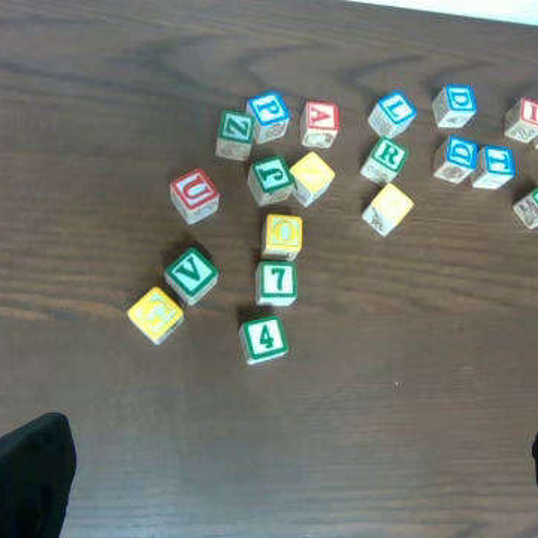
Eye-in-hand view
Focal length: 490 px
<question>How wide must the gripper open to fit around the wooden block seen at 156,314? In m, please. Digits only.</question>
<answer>0.034</answer>
